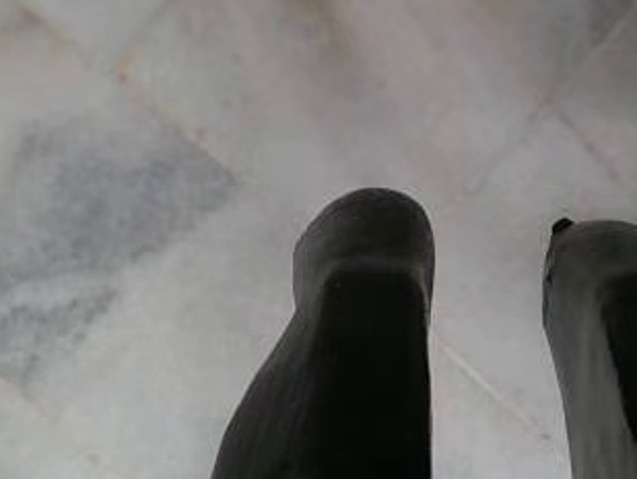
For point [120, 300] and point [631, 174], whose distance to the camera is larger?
Point [120, 300]

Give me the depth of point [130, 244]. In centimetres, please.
Approximately 68.8 cm

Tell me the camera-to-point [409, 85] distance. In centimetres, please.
Approximately 62.7 cm

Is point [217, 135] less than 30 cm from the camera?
Nope

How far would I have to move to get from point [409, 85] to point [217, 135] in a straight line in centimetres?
Approximately 15.6 cm

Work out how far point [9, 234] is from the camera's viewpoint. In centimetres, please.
Approximately 70.9 cm

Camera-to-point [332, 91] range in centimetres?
Approximately 64.0 cm

